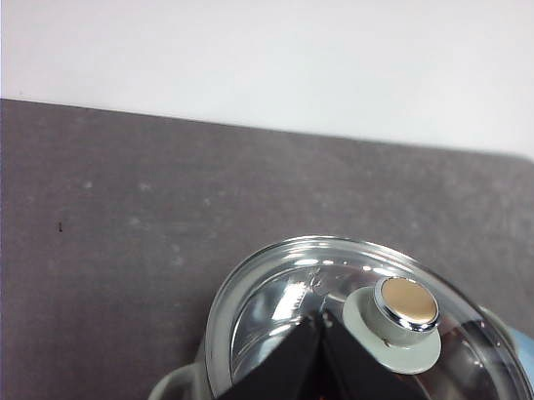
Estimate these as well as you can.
1. Give me the side offset to the lid seen at (371, 323), measured from the fingertips. Give it in centimetres. Round it. Digits only. Use signs: + is right.
3
2. What is the remaining forward travel for the fingers to reach the lid seen at (371, 323) in centimetres? Round it. Digits only.
13
